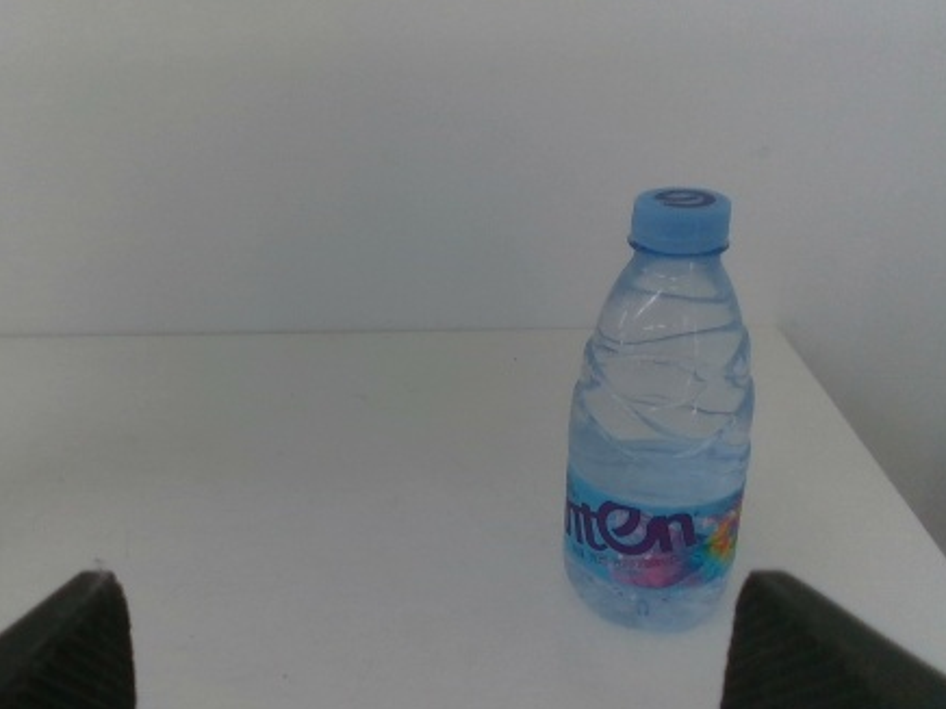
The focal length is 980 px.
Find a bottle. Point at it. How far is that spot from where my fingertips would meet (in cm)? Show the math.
Where the fingertips would meet: pixel (432, 643), depth ≈ 11.9 cm
Bottle: pixel (665, 387), depth ≈ 33.2 cm
Forward = object depth - fingertip depth = 33.2 - 11.9 = 21.3 cm
Right of the fingertips ≈ 9.0 cm
Down from the fingertips ≈ -3.0 cm
Total distance = √(forward² + right² + down²) = √(21.3² + 9.0² + (-3.0)²) = 23.3 cm
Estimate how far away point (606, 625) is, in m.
0.388
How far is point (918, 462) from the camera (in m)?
0.675
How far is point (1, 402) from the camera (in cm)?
56.8
